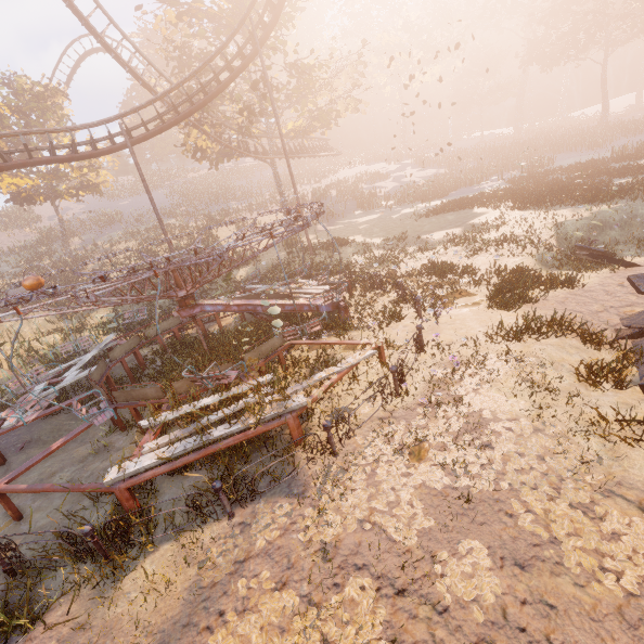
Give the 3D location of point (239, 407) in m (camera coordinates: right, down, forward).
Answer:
(-1.74, 1.79, 7.26)

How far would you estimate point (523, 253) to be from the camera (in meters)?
13.6

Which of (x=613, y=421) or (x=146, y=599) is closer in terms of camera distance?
(x=146, y=599)

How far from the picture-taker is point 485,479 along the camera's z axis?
16.8 feet

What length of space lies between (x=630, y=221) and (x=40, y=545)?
66.7 ft

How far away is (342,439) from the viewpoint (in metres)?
6.38

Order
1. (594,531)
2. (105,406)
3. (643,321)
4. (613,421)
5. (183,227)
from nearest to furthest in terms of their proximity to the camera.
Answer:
(594,531)
(613,421)
(105,406)
(643,321)
(183,227)

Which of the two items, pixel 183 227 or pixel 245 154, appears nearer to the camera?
pixel 245 154

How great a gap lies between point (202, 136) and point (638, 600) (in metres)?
32.5

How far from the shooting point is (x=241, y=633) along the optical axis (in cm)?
402

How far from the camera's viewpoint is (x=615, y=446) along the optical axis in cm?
543

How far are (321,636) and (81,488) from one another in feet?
16.1

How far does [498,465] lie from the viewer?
5.28 meters

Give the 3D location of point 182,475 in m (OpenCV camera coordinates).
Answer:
(-2.75, 3.03, 6.83)

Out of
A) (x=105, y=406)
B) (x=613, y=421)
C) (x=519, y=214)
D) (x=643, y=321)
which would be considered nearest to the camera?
(x=613, y=421)

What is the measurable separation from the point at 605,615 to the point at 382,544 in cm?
239

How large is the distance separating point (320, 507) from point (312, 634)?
5.30 ft

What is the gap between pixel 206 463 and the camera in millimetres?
7114

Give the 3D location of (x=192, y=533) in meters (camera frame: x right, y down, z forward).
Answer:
(-2.06, 3.37, 5.50)

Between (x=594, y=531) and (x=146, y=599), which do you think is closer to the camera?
(x=594, y=531)

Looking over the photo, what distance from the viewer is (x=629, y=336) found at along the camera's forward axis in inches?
309

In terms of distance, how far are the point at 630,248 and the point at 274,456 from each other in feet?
47.6

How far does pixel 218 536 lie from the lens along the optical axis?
5342 mm
